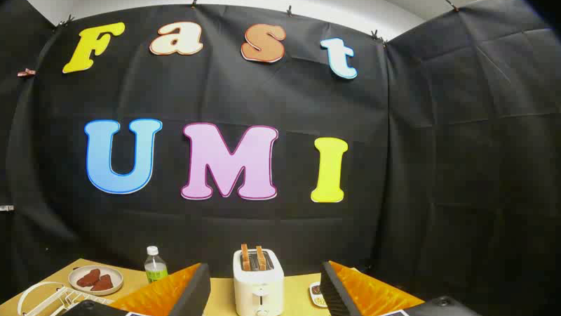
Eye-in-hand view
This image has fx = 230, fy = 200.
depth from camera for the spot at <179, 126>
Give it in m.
0.739m.
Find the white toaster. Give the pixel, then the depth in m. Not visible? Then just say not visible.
<258, 293>, 0.430m
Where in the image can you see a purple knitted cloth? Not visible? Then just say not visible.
not visible
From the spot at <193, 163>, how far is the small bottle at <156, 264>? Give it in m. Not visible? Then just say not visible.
0.401m.
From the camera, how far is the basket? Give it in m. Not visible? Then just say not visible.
not visible
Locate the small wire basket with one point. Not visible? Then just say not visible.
not visible
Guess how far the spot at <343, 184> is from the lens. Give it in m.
0.936m.
